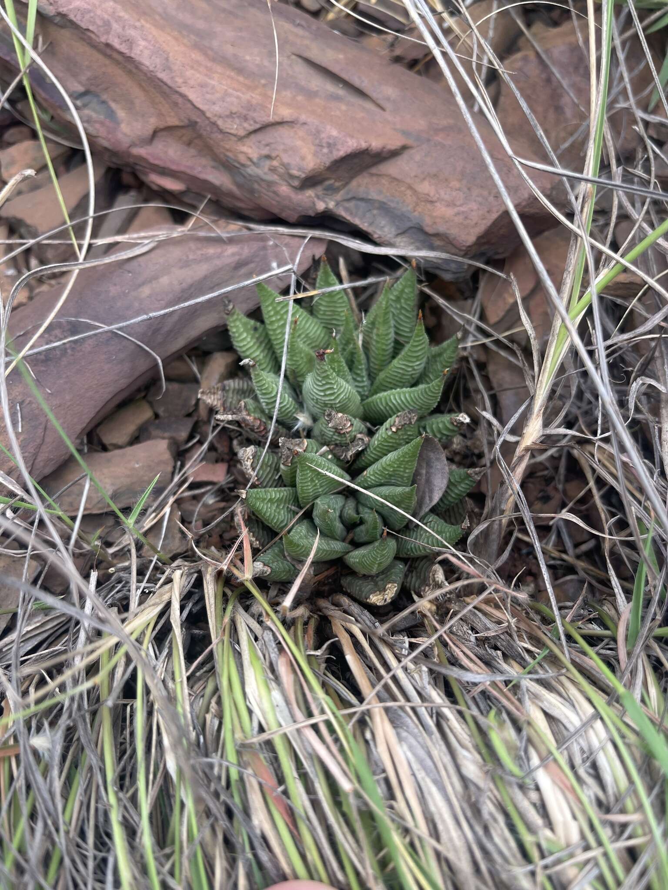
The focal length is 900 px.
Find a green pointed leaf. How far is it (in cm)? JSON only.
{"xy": [381, 338], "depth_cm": 30.4}
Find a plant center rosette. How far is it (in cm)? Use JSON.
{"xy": [345, 439], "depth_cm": 28.7}
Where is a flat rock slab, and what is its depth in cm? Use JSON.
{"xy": [113, 476], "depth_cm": 30.9}
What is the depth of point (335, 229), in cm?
33.5
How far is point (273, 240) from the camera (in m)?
0.326
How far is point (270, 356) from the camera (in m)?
0.314
